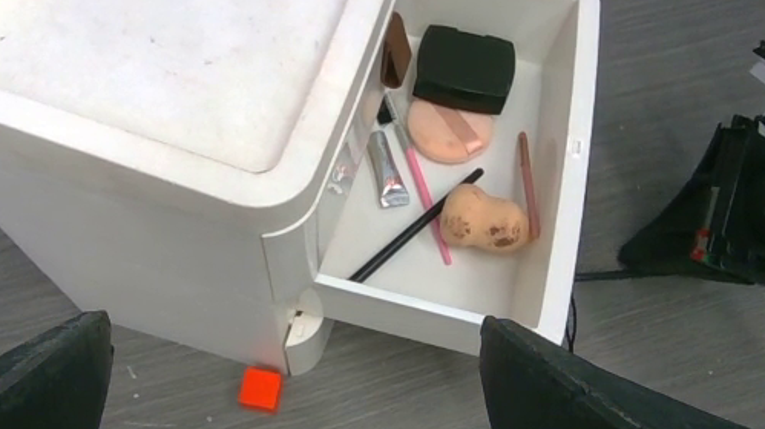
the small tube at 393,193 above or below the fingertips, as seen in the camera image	above
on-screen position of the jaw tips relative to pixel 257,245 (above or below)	below
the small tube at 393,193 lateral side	right
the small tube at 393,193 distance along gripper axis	22.2cm
